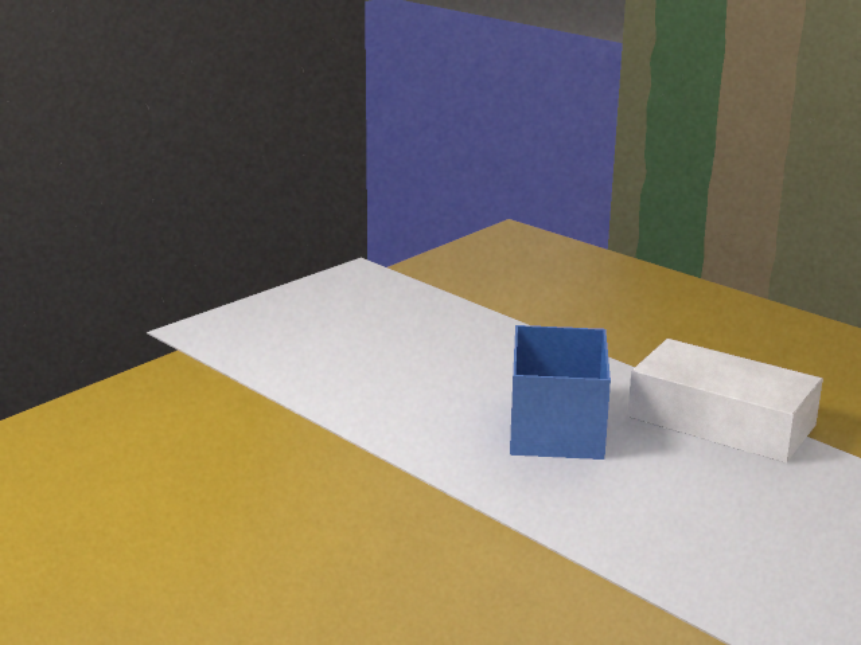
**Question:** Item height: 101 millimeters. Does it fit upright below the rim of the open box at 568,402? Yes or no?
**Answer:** No.

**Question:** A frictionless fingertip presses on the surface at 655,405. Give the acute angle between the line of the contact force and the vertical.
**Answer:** ~90°.

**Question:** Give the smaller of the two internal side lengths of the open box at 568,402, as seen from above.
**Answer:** ~61 millimeters.

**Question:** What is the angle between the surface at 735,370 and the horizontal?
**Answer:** ~0°.

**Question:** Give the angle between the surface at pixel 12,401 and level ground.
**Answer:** ~90°.

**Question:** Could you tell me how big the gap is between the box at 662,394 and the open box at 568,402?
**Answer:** ~19 millimeters.

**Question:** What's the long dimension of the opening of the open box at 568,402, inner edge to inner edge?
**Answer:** ~77 millimeters.

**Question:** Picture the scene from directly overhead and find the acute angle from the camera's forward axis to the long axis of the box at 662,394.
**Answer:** ~58°.

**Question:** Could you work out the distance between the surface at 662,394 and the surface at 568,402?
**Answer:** ~86 millimeters.

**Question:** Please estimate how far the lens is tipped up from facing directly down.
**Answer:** ~65°.

